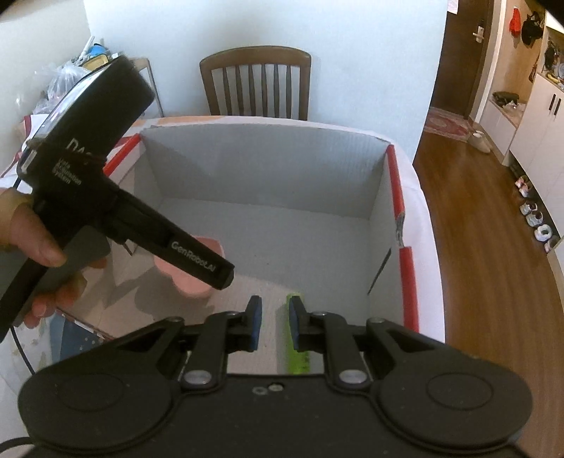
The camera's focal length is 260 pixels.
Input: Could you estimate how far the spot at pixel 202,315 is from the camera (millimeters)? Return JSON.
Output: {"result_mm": 234}
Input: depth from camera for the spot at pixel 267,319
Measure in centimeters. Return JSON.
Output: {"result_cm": 23.1}
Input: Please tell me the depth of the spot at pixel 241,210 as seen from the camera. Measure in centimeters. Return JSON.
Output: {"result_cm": 31.4}
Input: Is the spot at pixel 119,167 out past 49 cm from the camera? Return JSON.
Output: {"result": false}
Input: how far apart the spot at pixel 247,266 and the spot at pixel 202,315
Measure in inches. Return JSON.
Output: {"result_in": 2.7}
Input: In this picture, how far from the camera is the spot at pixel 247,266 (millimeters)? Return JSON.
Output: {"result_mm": 266}
